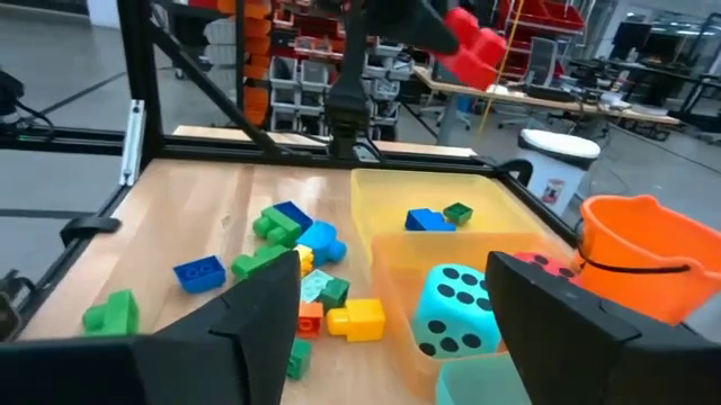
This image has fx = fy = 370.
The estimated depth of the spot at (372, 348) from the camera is three hundred seventy-five millimetres.
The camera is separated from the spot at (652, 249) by four hundred sixty-six millimetres.
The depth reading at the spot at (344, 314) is three hundred seventy-three millimetres.
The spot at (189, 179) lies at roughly six hundred twenty-one millimetres from the camera.
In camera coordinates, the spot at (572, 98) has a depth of two thousand four hundred seventy-seven millimetres.
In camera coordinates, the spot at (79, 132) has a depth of six hundred sixty-seven millimetres.
